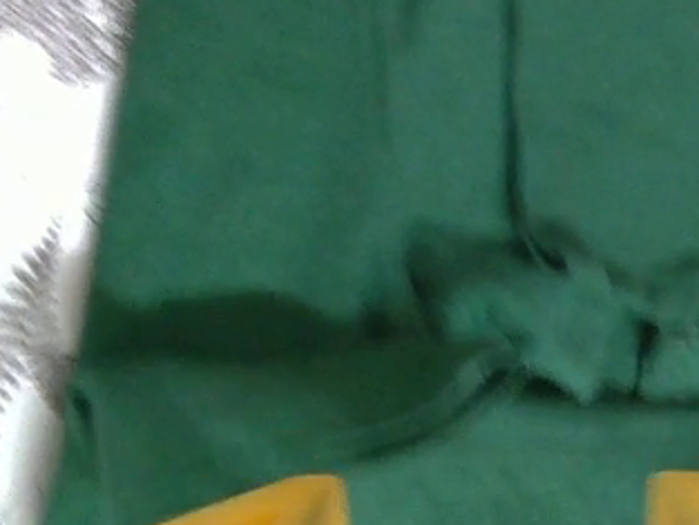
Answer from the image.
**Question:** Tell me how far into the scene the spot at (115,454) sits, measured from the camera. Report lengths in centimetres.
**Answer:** 22 cm

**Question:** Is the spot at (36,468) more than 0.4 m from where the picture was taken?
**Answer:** no

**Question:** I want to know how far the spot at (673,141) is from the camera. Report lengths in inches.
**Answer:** 13 in

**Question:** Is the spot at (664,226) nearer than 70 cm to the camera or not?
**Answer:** yes

